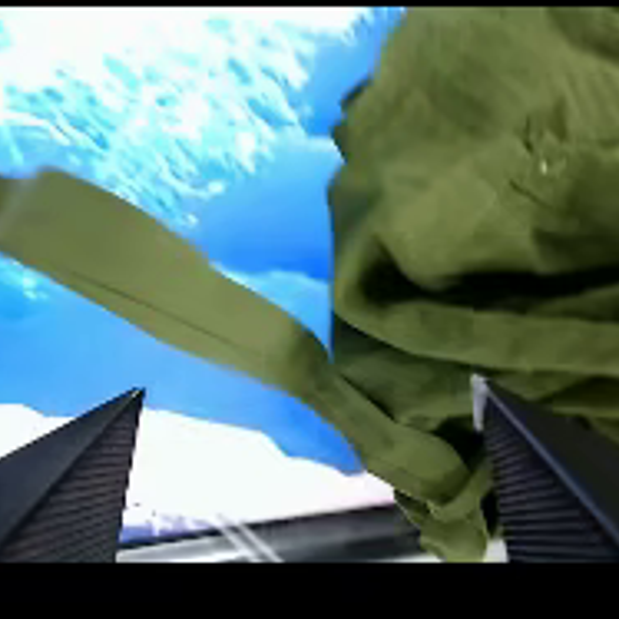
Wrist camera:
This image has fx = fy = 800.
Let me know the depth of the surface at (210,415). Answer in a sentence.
The range from the camera to the surface at (210,415) is 34.7cm.
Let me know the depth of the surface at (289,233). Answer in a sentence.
The range from the camera to the surface at (289,233) is 34.7cm.
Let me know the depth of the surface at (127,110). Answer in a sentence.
The range from the camera to the surface at (127,110) is 31.2cm.
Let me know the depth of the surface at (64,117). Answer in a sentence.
The range from the camera to the surface at (64,117) is 30.1cm.
